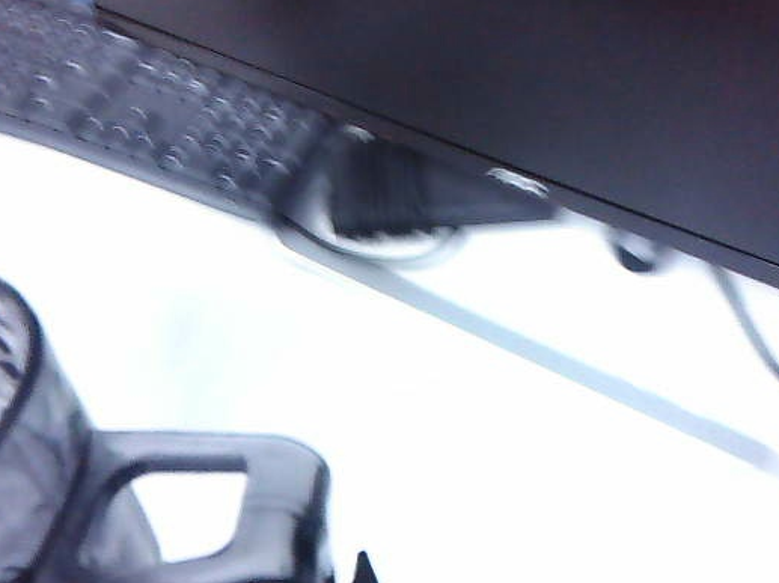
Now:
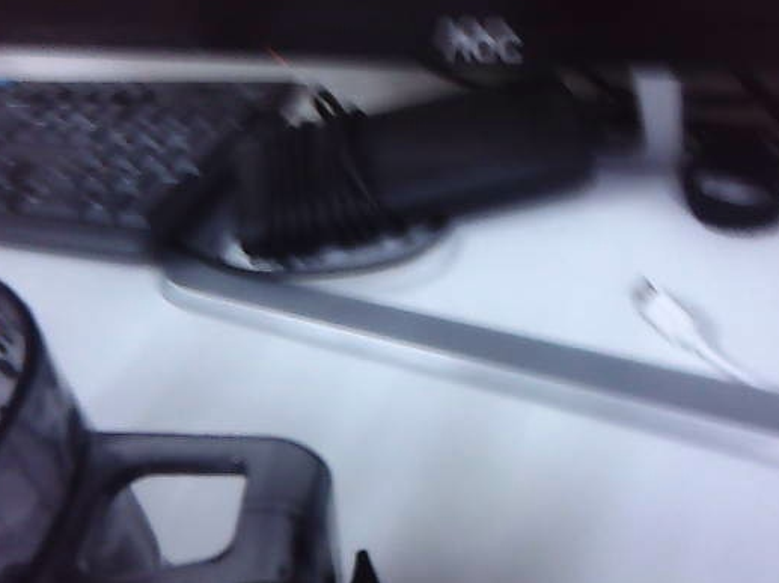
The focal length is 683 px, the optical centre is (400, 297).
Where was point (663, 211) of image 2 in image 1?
[597, 246]
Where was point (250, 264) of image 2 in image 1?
[336, 241]
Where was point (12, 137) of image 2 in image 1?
[131, 79]
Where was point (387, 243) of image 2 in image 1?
[423, 238]
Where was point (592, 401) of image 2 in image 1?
[538, 371]
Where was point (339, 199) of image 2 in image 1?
[402, 211]
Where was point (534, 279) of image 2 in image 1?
[515, 283]
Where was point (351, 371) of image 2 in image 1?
[403, 329]
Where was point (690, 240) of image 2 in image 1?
[608, 272]
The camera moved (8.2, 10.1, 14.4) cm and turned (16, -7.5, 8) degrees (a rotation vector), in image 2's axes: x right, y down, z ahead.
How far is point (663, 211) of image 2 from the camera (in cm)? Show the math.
Match in image 1: (597, 246)
Lens distortion: small
With the camera's turn undone = (597, 246) rotated by (-16, 7.5, -8) degrees = (706, 405)
Shift in y = 405 - 211 = 194 px
Pixels from centre = 405 - 297 = 108 px
Depth = (focal length * move down - pixels from centre * move ahead) / shift = (683 * 10.1 - 108 * 14.4) / 194 = (6898.3 - 1555.2) / 194 = 5343.1 / 194 = 27.5 cm
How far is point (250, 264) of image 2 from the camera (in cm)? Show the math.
Match in image 1: (336, 241)
Lens distortion: small
With the camera's turn undone = (336, 241) rotated by (-16, 7.5, -8) degrees = (432, 436)
Shift in x = 432 - 250 = 182 px
Pixels from centre = 432 - 400 = 32 px
Depth = (focal length * move right - pixels from centre * move ahead) / shift = (683 * 8.2 - 32 * 14.4) / 182 = (5600.6 - 460.8) / 182 = 5139.8 / 182 = 28.2 cm
